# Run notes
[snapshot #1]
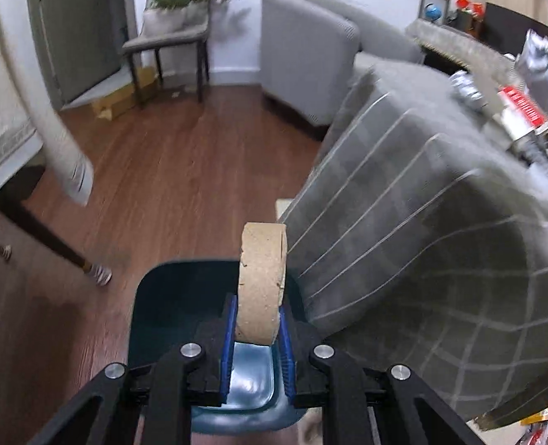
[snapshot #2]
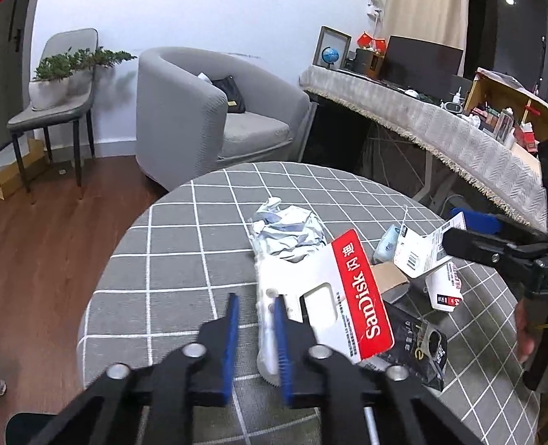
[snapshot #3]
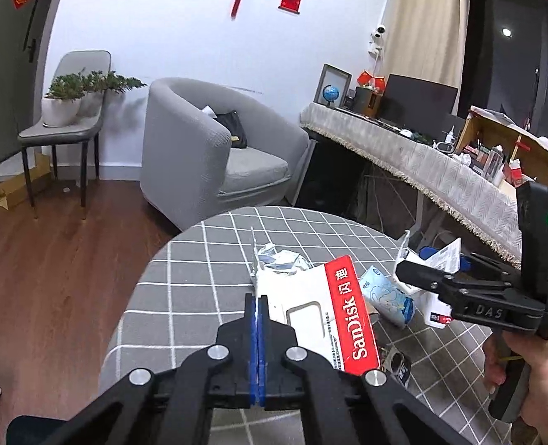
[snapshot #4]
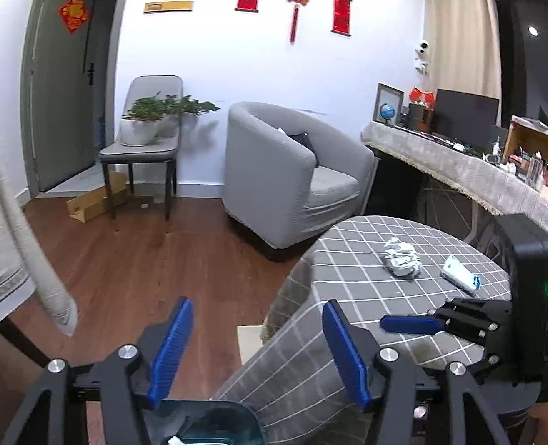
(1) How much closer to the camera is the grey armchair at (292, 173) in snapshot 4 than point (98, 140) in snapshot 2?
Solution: 11.2 inches
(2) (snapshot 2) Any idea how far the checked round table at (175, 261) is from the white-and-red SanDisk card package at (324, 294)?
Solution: 4.1 inches
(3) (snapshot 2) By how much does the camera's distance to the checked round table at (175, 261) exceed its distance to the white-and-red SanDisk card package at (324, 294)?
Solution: 1.4 inches
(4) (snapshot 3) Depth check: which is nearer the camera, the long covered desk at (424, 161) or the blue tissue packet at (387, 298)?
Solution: the blue tissue packet
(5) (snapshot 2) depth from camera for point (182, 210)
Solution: 8.6 inches
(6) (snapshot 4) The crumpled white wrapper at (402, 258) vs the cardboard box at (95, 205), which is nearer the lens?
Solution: the crumpled white wrapper
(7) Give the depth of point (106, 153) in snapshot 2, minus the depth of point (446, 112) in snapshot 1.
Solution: 43.8 inches
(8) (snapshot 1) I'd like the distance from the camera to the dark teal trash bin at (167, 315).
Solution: 15.0 inches
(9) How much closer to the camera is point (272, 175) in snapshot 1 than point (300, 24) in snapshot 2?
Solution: 13.8 inches
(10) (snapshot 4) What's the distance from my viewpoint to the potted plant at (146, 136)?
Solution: 44.9 inches
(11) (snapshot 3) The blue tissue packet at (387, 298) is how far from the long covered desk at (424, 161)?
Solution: 34.4 inches
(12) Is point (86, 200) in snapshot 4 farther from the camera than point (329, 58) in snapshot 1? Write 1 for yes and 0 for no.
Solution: 1
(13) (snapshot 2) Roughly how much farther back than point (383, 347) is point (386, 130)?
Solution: 55.3 inches
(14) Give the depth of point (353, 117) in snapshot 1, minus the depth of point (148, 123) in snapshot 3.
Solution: -25.2 inches
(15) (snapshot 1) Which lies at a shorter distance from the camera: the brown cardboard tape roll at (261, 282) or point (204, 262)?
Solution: the brown cardboard tape roll at (261, 282)
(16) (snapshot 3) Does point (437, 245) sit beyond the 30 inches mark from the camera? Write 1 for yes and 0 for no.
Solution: 1
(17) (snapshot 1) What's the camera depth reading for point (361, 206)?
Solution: 8.4 inches
